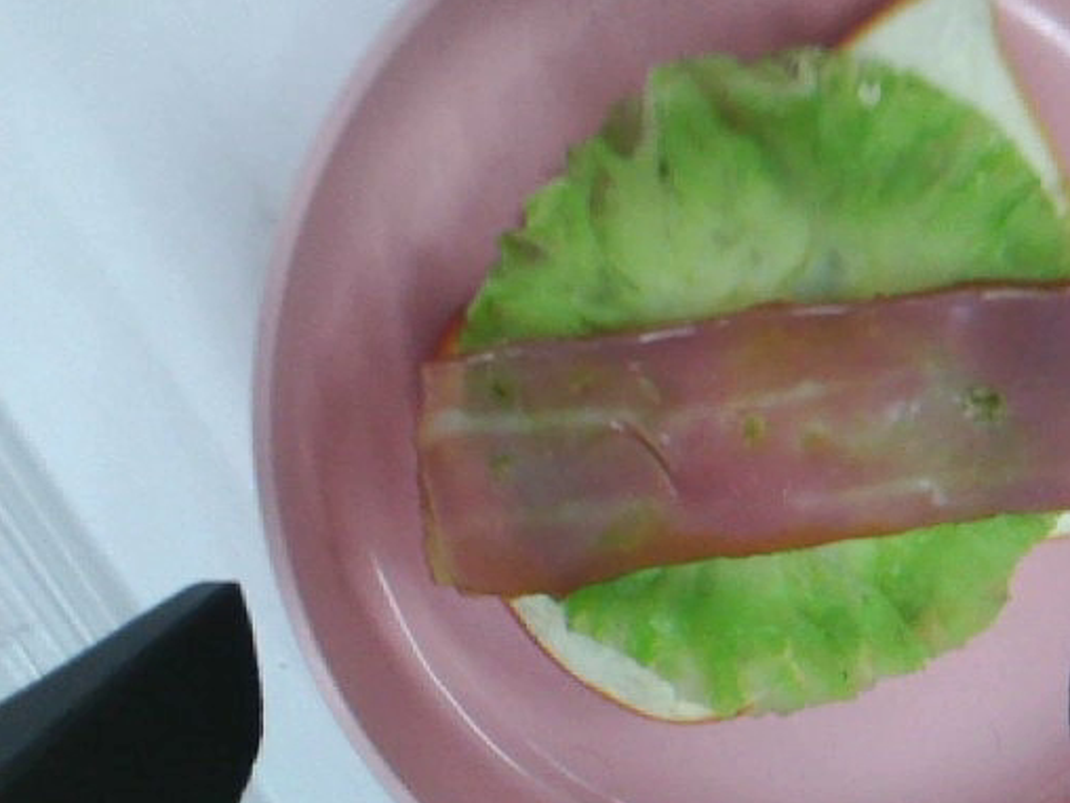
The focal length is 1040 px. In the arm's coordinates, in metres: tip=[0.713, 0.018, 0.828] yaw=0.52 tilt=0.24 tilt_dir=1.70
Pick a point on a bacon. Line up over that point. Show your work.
Bacon: pixel (769, 426)
Spot straight below the gripper: (625, 507)
Gap right in the picture ≈ 0.025 m
Gap up in the picture ≈ 0.015 m
Picture right, in the arm's axes = (cos(yaw), sin(yaw)) = (cos(0.52), sin(0.52)) = (0.868, 0.497)
Picture up, in the arm's axes = (-sin(yaw), cos(yaw)) = (-0.497, 0.868)
Move = gap right × picture right + gap up × picture up = 0.025 × (0.868, 0.497) + 0.015 × (-0.497, 0.868) = (0.014, 0.025) m
Goal = tip + move = (0.713, 0.018) + (0.014, 0.025) = (0.727, 0.043) m
Distance to move = √(0.014² + 0.025²) = 0.029 m
Lined up before the move (within 0.02 m)? 0.029 ≥ 0.02, so no
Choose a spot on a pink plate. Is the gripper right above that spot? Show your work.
Pink plate: pixel (934, 799)
Spot straight below the gripper: (625, 507)
Gap right in the picture ≈ 0.070 m
Gap up in the picture ≈ -0.072 m
Picture right, in the arm's axes = (cos(yaw), sin(yaw)) = (cos(0.52), sin(0.52)) = (0.868, 0.497)
Picture up, in the arm's axes = (-sin(yaw), cos(yaw)) = (-0.497, 0.868)
Move = gap right × picture right + gap up × picture up = 0.070 × (0.868, 0.497) + (-0.072) × (-0.497, 0.868) = (0.097, -0.028) m
Goal = tip + move = (0.713, 0.018) + (0.097, -0.028) = (0.810, -0.010) m
Distance to move = √(0.097² + (-0.028)²) = 0.101 m
Lined up (within 0.02 m)? 0.101 ≥ 0.02, so no
